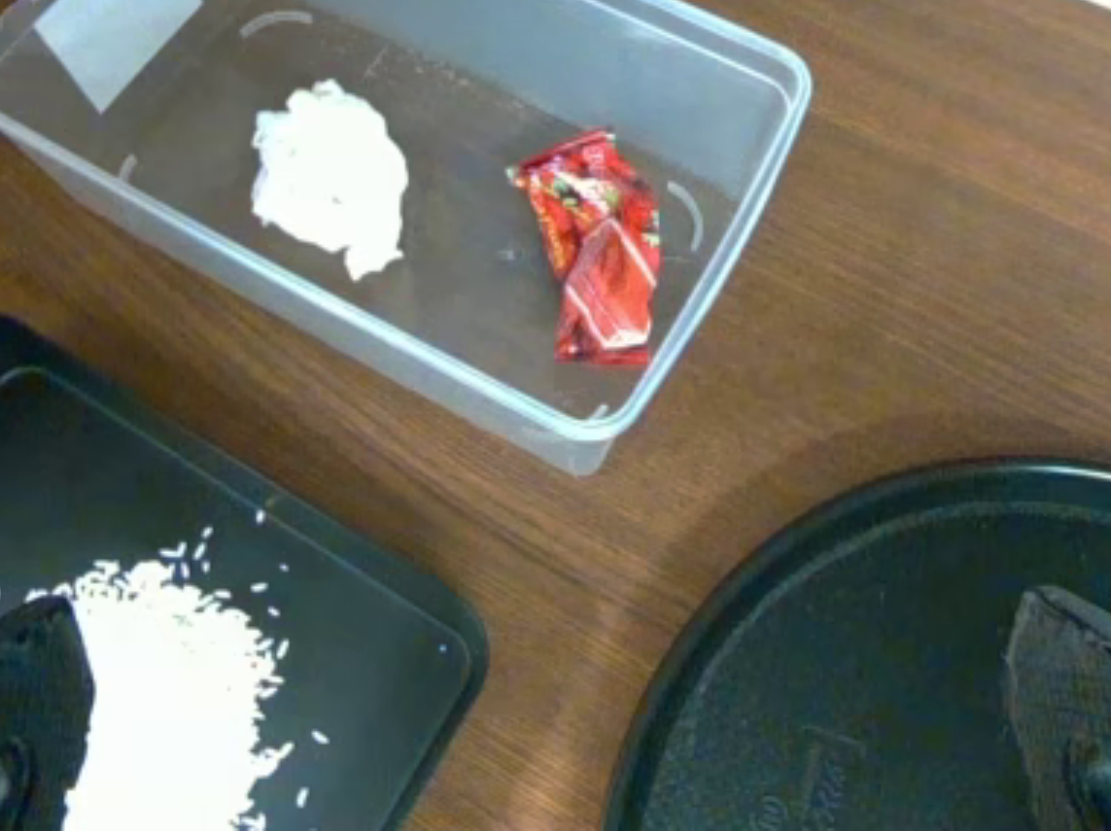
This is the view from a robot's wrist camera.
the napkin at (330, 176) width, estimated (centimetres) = 7.0
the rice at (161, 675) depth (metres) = 0.367
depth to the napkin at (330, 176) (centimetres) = 43.2
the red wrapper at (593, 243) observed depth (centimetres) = 41.8
